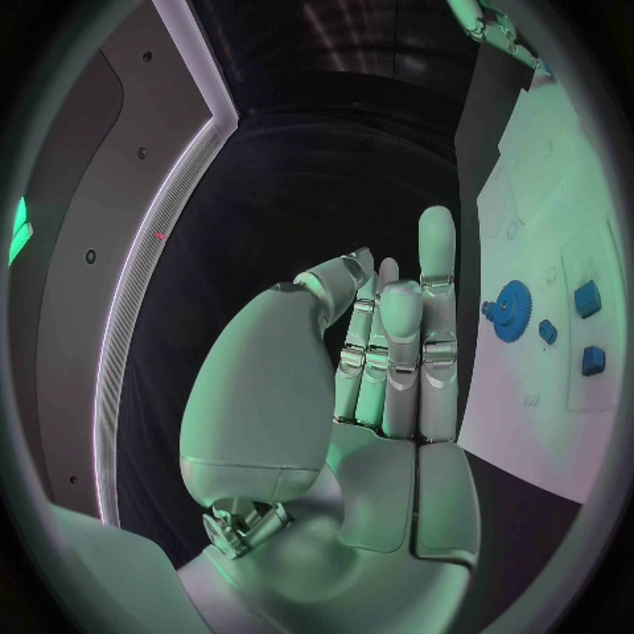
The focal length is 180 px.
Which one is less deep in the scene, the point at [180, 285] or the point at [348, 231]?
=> The point at [348, 231], by the look of it.
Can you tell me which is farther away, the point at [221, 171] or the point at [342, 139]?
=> My answer is the point at [221, 171].
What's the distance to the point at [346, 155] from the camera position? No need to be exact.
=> 80 cm or so.
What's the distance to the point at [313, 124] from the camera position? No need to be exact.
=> Around 99 cm.
